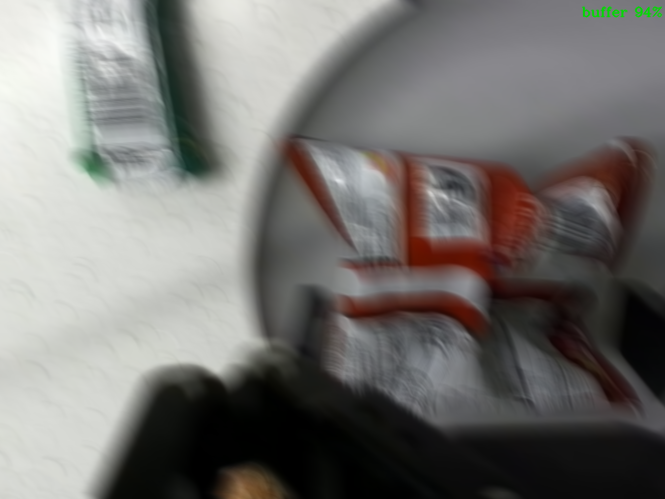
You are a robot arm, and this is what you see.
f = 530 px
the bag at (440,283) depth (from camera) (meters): 0.192
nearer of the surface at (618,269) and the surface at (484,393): surface at (484,393)
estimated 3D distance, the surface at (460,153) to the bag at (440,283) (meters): 0.075
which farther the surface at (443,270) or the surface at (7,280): surface at (7,280)
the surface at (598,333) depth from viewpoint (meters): 0.258
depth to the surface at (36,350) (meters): 0.270
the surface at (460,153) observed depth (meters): 0.237
